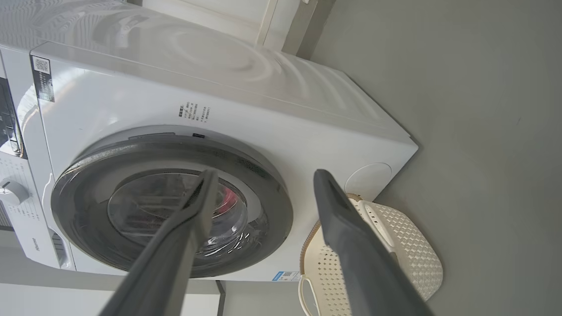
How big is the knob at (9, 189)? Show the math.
True size ≈ 5.2 cm
Edges: (3, 181), (20, 203)
Apparent size = √((20 − 3)² + (203 − 181)²) = 28 px
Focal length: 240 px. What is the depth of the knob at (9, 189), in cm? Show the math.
Distance from the camera = focal length × true size ÷ apparent size = 240 × 5.2 ÷ 28 = 44.6 cm
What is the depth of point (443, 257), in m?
0.45
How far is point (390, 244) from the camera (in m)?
0.41
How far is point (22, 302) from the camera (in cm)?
142.7
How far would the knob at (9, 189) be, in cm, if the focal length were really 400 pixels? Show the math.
Distance from the camera = focal length × true size ÷ apparent size = 400 × 5.2 ÷ 28 = 74.3 cm
